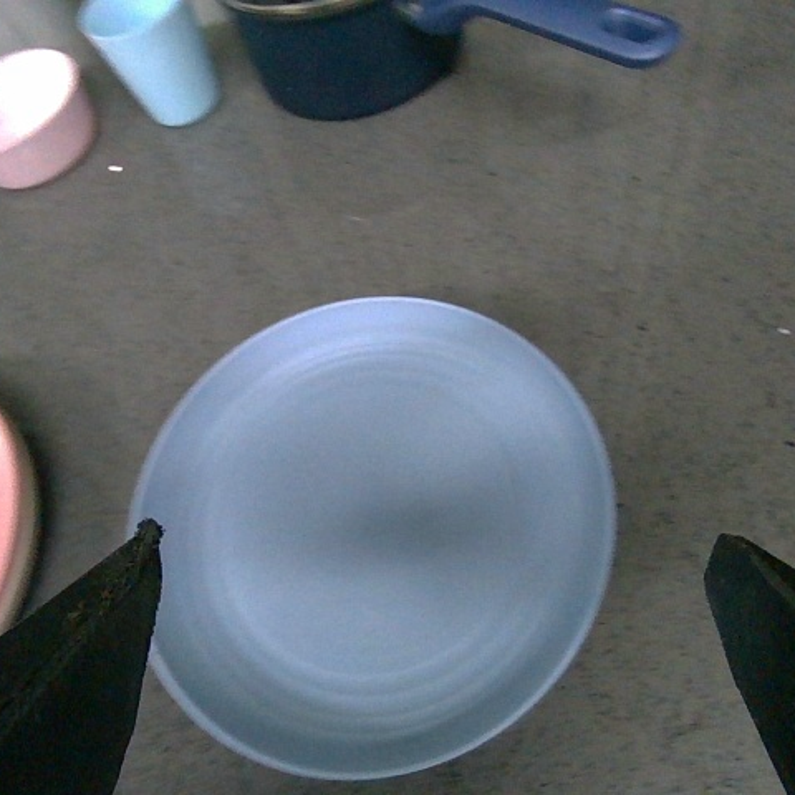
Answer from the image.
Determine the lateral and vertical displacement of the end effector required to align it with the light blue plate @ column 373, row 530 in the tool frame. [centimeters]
left 0.8 centimeters, down 13.5 centimeters
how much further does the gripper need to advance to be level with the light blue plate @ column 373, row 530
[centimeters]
16.1 centimeters
